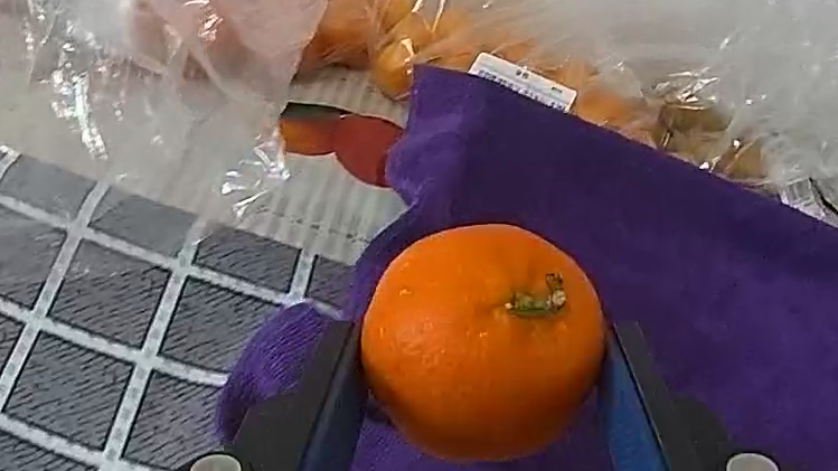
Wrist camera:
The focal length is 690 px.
Which is at less depth: the purple towel at (818, 345) or the larger orange at (482, 325)?
Answer:
the larger orange
How wide do my fingers need to spread to hold the larger orange at (482, 325)? A rough figure will do.
Answer:
38mm
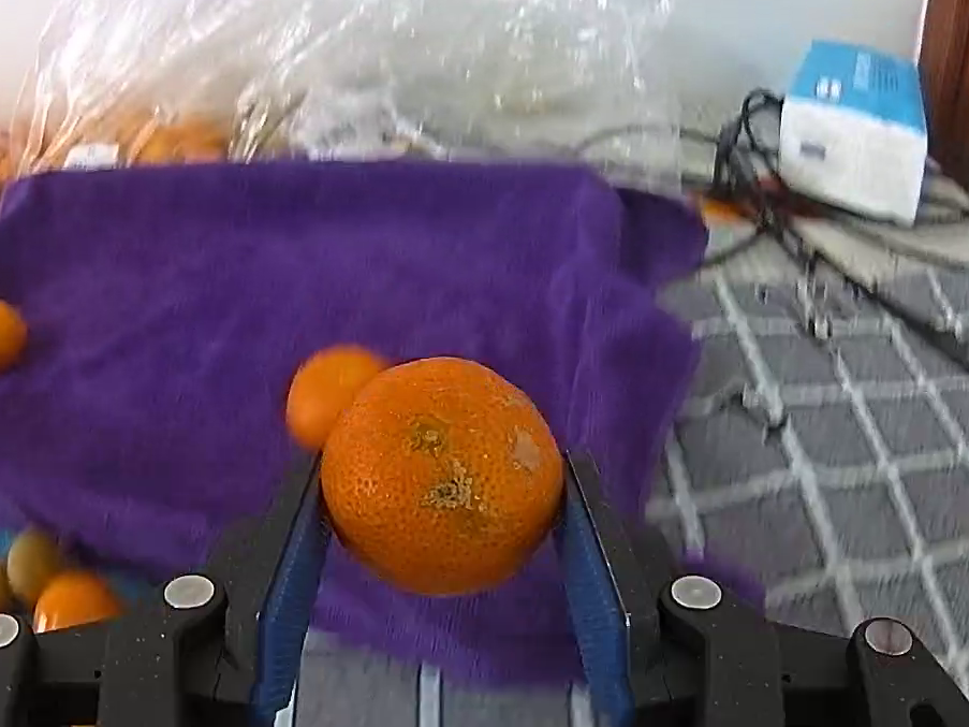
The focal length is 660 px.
Which is at less depth: the purple towel at (175, 296) or the orange at (443, 461)?
Answer:
the orange
How wide do my fingers need to spread to hold the orange at (443, 461)? A rough figure will do.
Answer:
38mm
